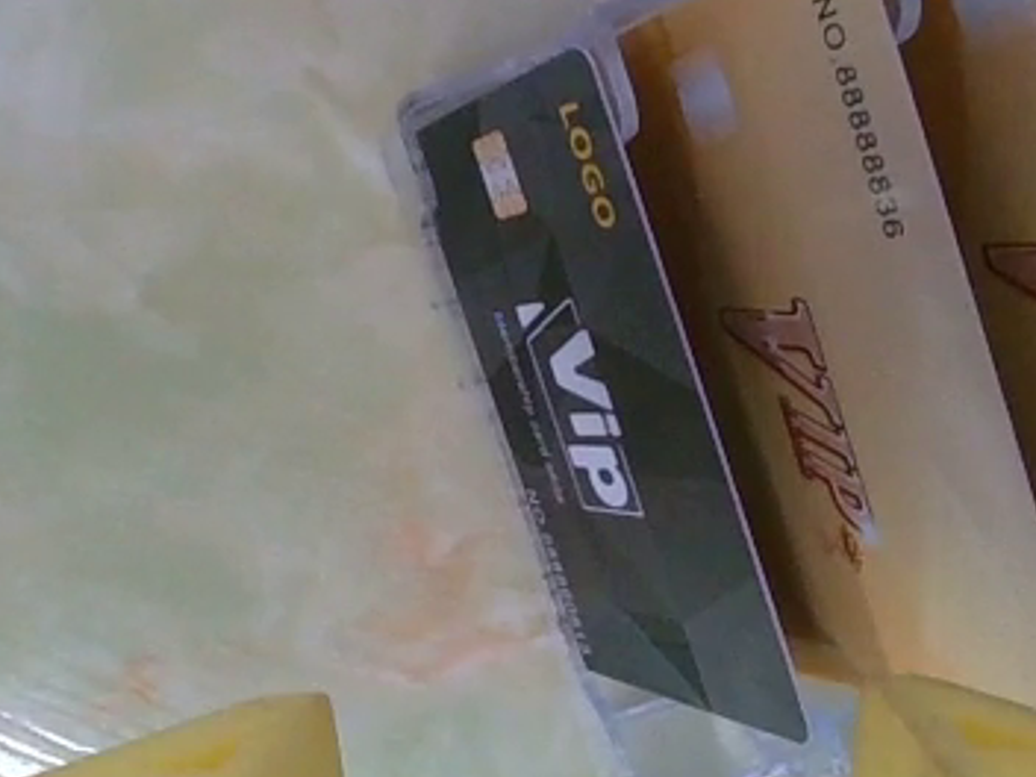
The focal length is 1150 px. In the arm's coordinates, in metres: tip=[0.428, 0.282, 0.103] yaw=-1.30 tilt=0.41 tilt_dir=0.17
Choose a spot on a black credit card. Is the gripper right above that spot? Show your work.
Black credit card: pixel (543, 233)
Spot straight below the gripper: (570, 534)
Offset right in the image ≈ -0.003 m
Offset up in the image ≈ 0.042 m
Image right, in the arm's axes = (cos(yaw), sin(yaw)) = (cos(-1.30), sin(-1.30)) = (0.267, -0.964)
Image up, in the arm's axes = (-sin(yaw), cos(yaw)) = (0.964, 0.267)
Move = offset right * image right + offset up * image up = -0.003 * (0.267, -0.964) + 0.042 * (0.964, 0.267) = (0.040, 0.014) m
New position = tip + move = (0.428, 0.282) + (0.040, 0.014) = (0.468, 0.296) m
Distance to move = sqrt(0.040^2 + 0.014^2) = 0.042 m
Lined up (within 0.02 m)? 0.042 >= 0.02, so no
